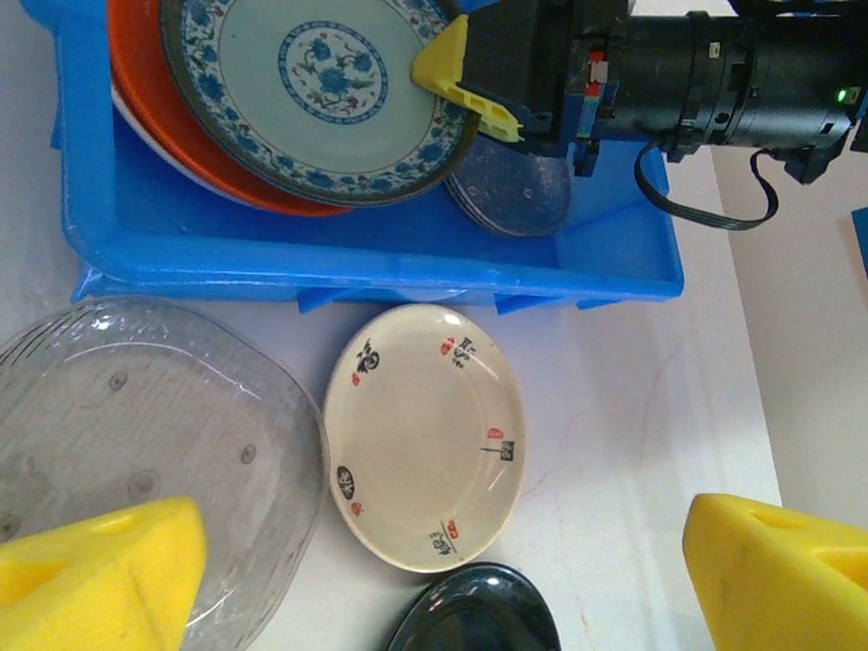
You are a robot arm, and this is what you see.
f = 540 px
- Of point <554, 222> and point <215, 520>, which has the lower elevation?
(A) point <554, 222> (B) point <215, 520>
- (B)
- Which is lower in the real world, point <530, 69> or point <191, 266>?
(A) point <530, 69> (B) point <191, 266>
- (B)
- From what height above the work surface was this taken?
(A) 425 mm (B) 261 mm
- (B)
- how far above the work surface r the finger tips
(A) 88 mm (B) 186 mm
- (B)
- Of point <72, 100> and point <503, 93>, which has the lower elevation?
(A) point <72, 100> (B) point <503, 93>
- (A)
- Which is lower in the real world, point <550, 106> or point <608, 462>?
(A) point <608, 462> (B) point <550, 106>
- (A)
